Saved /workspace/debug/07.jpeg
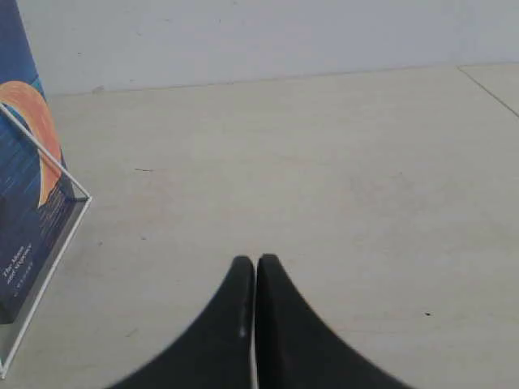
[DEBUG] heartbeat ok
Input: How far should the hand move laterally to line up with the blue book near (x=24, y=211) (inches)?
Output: left 7
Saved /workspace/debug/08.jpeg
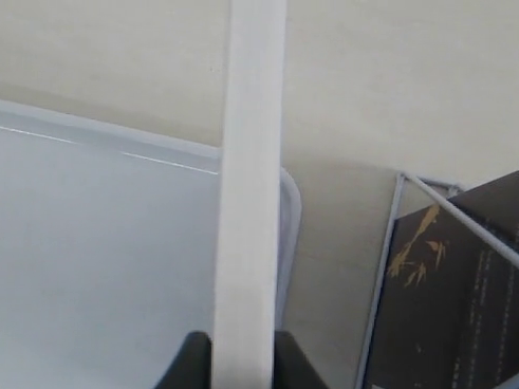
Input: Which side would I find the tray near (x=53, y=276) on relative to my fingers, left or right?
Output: left
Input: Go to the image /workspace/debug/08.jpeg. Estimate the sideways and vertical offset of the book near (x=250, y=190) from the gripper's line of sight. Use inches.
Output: right 0, then up 2
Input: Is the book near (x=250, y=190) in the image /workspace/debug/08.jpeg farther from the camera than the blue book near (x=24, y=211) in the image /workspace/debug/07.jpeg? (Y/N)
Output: N
